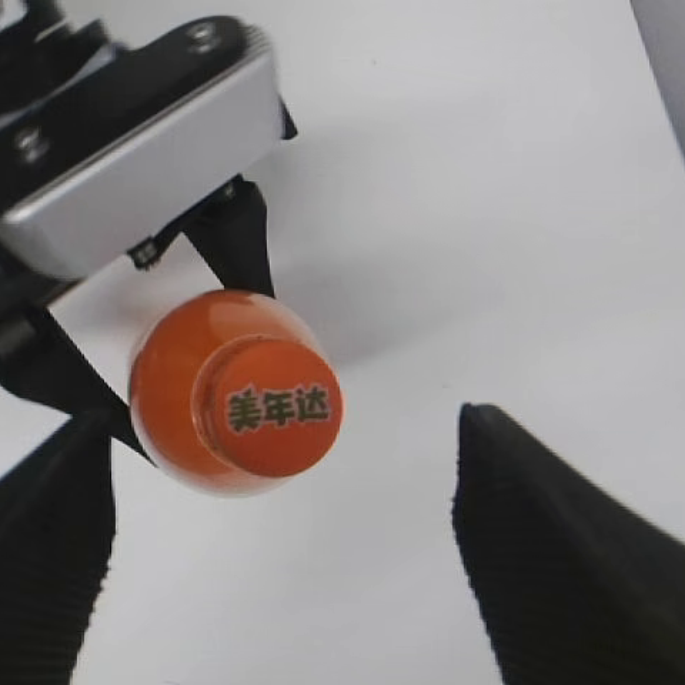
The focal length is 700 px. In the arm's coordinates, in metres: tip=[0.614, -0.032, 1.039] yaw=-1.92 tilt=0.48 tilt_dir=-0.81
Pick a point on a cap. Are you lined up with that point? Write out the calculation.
Cap: pixel (267, 407)
Where the gripper would land: (259, 437)
Offset right in the picture: about 0.002 m
Offset up in the picture: about 0.006 m
Picture right, in the arm's axes = (cos(yaw), sin(yaw)) = (cos(-1.92), sin(-1.92)) = (-0.342, -0.940)
Picture up, in the arm's axes = (-sin(yaw), cos(yaw)) = (0.940, -0.342)
Move = offset right * picture right + offset up * picture up = 0.002 * (-0.342, -0.940) + 0.006 * (0.940, -0.342) = (0.005, -0.004) m
Goal = tip + move = (0.614, -0.032) + (0.005, -0.004) = (0.619, -0.036) m
Length of the move = sqrt(0.005^2 + (-0.004)^2) = 0.006 m
Lined up (within 0.02 m)? 0.006 < 0.02, so yes
